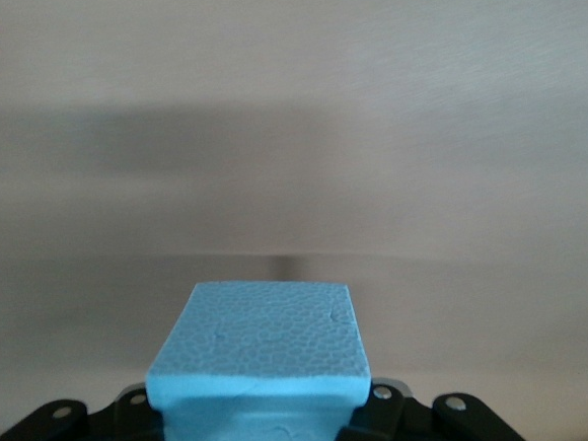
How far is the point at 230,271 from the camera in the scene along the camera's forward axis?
0.658 ft

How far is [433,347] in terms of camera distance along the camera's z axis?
20.8cm

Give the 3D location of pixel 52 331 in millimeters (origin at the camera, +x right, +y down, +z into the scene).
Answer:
(-132, 60, 214)

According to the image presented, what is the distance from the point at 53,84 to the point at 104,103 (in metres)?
0.03

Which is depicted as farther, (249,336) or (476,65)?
(476,65)

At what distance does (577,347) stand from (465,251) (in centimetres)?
8.3

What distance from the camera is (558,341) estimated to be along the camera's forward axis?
0.20m

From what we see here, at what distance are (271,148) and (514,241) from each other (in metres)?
0.13

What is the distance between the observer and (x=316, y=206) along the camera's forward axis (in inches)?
7.45

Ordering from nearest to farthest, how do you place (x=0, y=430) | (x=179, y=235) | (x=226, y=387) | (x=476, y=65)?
1. (x=226, y=387)
2. (x=476, y=65)
3. (x=179, y=235)
4. (x=0, y=430)

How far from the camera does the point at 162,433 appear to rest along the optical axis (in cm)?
9.2

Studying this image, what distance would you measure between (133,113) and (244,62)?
0.06 meters

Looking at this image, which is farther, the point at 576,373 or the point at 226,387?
the point at 576,373

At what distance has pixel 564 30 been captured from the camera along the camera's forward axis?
0.534 feet

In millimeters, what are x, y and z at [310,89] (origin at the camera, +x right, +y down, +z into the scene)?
(7, -58, 174)

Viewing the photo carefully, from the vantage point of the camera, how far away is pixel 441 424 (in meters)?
0.10

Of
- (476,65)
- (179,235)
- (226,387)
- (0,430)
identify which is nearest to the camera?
(226,387)

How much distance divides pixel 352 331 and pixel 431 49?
0.12 meters

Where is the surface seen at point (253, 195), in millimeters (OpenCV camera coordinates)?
(-19, -12, 189)

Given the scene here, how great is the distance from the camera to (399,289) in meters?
0.20

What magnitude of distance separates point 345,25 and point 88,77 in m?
0.12

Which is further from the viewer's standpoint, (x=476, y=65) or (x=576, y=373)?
(x=576, y=373)

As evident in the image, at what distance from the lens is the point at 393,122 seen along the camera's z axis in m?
0.18
